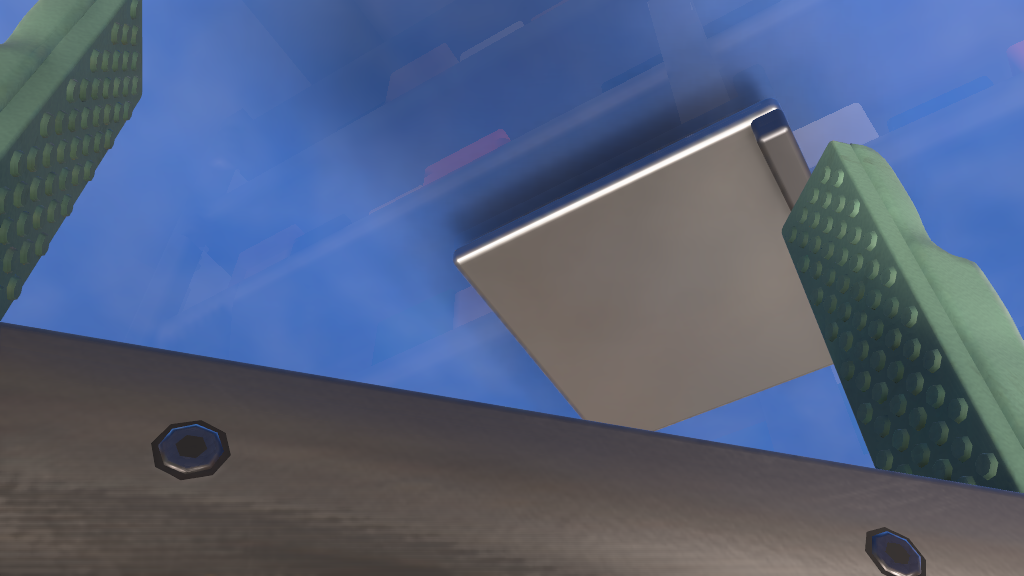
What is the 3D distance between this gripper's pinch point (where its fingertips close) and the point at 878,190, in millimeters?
62

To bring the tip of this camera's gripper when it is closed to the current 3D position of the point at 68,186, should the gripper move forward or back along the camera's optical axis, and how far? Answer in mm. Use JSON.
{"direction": "back", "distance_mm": 33}

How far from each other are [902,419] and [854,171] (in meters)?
0.04

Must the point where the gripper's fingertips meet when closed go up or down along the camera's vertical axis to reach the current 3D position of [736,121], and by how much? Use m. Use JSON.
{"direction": "up", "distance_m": 0.022}

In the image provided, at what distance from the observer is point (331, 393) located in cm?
6.5

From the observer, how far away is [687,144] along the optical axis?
0.28 meters

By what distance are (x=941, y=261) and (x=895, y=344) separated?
0.01 metres

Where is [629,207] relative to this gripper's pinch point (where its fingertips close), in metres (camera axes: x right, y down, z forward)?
(0.040, 0.002, 0.142)

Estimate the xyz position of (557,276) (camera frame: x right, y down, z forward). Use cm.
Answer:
(1.5, -0.4, 31.0)

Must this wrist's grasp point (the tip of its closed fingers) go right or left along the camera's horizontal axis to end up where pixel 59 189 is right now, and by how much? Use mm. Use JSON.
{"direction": "left", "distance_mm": 54}

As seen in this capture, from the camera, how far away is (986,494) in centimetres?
7.5

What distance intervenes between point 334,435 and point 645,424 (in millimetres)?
308

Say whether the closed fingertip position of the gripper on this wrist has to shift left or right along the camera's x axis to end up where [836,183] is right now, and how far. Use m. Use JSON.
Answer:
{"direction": "right", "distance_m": 0.055}

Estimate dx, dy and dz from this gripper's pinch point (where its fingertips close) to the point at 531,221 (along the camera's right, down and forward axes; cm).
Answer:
(0.9, 0.6, 14.7)

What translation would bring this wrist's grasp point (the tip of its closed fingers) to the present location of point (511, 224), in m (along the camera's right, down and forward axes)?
(0.003, 0.007, 0.152)

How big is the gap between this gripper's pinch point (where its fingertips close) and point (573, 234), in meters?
0.15

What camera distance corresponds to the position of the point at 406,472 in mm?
62

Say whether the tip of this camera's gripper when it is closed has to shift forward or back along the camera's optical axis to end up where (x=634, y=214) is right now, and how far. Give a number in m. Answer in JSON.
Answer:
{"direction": "forward", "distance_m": 0.144}

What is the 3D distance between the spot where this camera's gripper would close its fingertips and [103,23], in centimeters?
5.9

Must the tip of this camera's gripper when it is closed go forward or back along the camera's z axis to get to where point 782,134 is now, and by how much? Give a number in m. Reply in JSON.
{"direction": "forward", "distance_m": 0.111}
